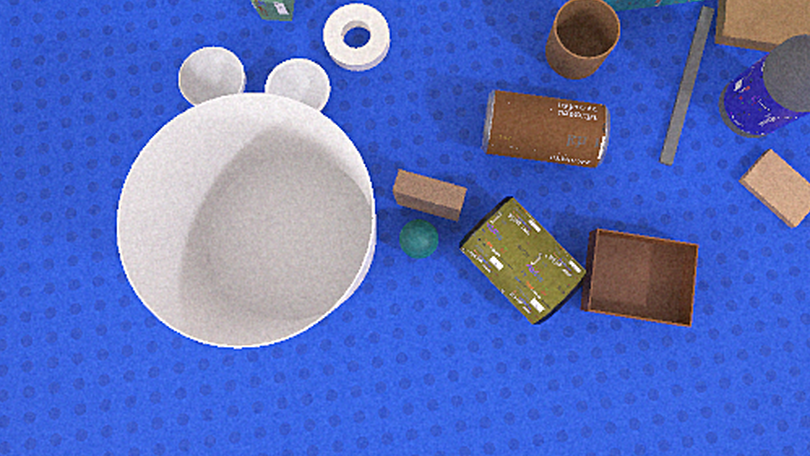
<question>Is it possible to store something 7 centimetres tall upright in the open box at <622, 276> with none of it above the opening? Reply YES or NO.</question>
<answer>NO</answer>
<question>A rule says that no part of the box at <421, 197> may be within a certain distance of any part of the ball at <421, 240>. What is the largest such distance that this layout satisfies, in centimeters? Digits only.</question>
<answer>1</answer>
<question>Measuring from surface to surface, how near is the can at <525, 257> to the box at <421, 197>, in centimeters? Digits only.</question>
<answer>2</answer>
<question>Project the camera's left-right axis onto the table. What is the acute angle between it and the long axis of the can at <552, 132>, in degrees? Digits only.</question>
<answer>8</answer>
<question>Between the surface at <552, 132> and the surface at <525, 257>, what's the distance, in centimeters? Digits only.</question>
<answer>13</answer>
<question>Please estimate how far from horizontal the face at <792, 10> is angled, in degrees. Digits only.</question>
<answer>0</answer>
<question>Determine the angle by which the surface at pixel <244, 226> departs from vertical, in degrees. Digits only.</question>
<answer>90</answer>
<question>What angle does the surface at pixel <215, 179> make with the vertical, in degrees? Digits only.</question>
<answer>5</answer>
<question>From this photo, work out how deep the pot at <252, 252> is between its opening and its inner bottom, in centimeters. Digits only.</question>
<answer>17</answer>
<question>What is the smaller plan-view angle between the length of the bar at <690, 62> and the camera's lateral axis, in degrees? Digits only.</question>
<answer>71</answer>
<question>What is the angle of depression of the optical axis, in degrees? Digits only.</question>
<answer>84</answer>
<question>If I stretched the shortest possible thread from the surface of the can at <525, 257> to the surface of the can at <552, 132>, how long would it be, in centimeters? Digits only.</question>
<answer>4</answer>
